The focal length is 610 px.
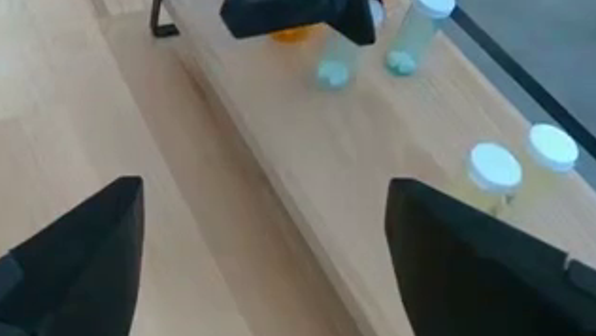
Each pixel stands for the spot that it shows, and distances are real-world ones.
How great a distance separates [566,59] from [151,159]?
6.746 ft

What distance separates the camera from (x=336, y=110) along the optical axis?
40.7 centimetres

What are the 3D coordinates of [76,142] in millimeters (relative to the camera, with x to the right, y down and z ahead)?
(-147, -16, 388)

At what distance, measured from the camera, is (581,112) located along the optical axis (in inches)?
78.88

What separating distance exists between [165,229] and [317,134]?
0.111m

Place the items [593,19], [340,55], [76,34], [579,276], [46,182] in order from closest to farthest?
1. [579,276]
2. [46,182]
3. [340,55]
4. [76,34]
5. [593,19]

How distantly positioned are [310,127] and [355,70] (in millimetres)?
69

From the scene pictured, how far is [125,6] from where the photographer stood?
478 mm

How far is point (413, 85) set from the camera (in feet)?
1.456

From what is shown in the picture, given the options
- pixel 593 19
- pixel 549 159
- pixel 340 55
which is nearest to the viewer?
pixel 549 159

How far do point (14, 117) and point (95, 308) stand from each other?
350mm

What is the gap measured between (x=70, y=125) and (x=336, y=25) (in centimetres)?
18.7

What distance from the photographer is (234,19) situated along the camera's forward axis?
0.890 feet

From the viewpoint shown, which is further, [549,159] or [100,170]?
[100,170]

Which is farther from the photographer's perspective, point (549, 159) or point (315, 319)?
point (315, 319)

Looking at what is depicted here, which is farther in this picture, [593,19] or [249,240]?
[593,19]

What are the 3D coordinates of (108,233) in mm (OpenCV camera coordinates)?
(-26, 9, 83)

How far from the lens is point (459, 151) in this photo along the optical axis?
0.415 m

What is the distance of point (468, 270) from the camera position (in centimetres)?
8.6

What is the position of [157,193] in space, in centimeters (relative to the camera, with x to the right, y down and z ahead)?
(-9.0, 1.6, 38.3)

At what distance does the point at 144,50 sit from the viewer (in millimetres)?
455

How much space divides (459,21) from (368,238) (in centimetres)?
193.4

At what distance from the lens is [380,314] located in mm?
327
